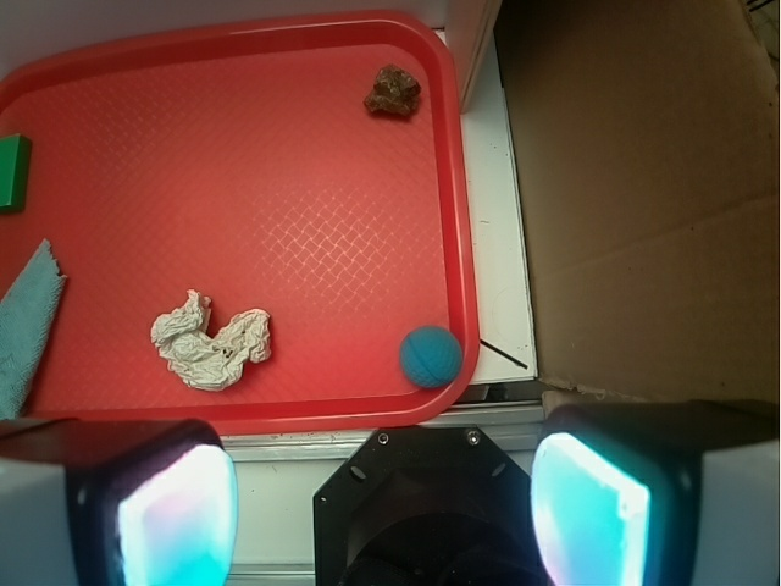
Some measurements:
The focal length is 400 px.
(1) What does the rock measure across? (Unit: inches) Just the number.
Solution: 1.5
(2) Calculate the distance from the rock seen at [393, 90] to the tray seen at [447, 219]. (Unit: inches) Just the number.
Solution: 4.0
